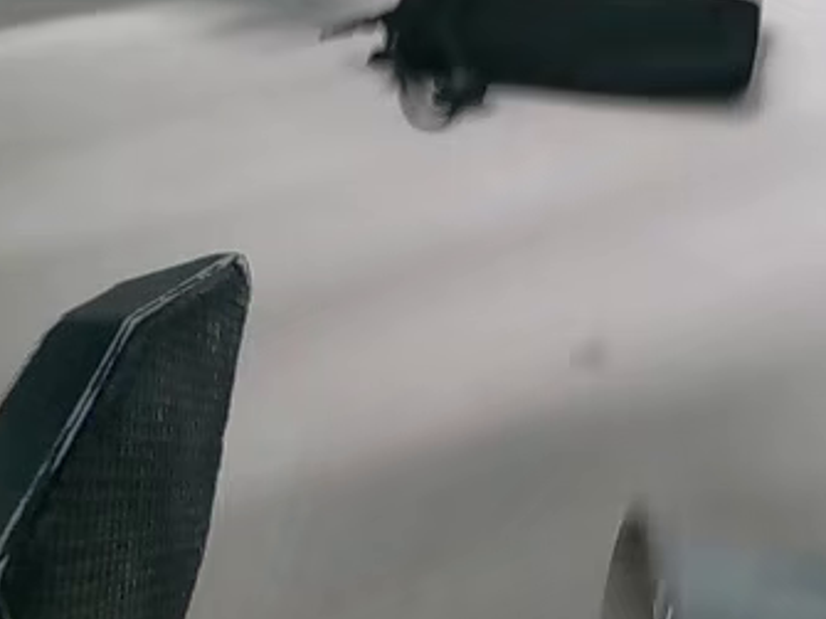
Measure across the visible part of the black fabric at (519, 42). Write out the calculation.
Actual size ≈ 14.6 cm
Edges: (385, 15), (745, 88)
Size in pixels = sqrt((745 - 385)^2 + (88 - 15)^2) = 367 px
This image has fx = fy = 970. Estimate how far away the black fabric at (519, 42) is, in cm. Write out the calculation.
Distance from the camera = focal length * actual size / size in pixels = 970 * 14.6 / 367 = 38.6 cm
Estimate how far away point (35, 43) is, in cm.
40.7
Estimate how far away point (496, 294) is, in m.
0.268
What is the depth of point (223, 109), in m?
0.360
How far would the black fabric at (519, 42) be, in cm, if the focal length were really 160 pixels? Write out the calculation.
Distance from the camera = focal length * actual size / size in pixels = 160 * 14.6 / 367 = 6.4 cm
